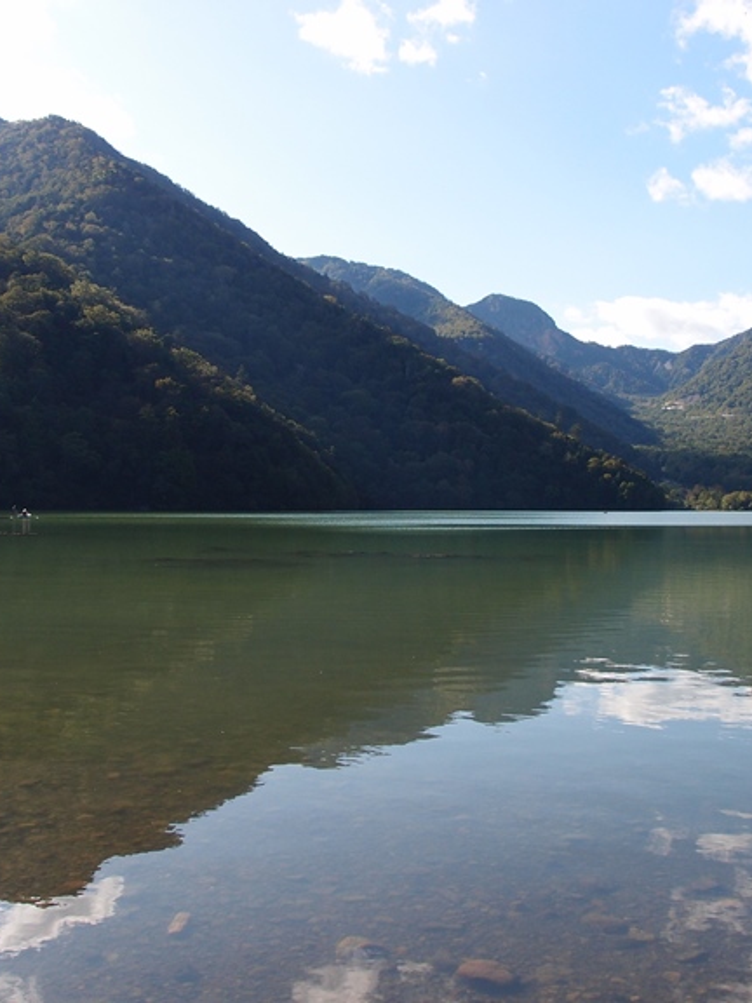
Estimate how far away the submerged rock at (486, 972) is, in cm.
585.5
